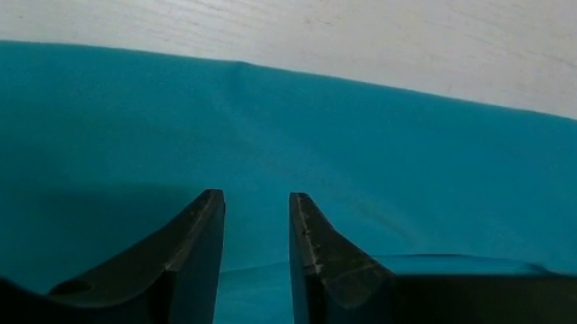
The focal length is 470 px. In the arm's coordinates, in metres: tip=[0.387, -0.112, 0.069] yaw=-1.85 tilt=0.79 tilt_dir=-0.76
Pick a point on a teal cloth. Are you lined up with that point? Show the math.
Teal cloth: pixel (43, 155)
Where the gripper would land if lowered vertically: (201, 162)
Offset right in the image ≈ -0.060 m
Offset up in the image ≈ 0.009 m
Image right, in the arm's axes = (cos(yaw), sin(yaw)) = (cos(-1.85), sin(-1.85)) = (-0.276, -0.961)
Image up, in the arm's axes = (-sin(yaw), cos(yaw)) = (0.961, -0.276)
Move = offset right × image right + offset up × image up = -0.060 × (-0.276, -0.961) + 0.009 × (0.961, -0.276) = (0.025, 0.055) m
Goal = tip + move = (0.387, -0.112) + (0.025, 0.055) = (0.412, -0.057) m
Distance to move = √(0.025² + 0.055²) = 0.060 m
Lined up (within 0.02 m)? 0.060 ≥ 0.02, so no
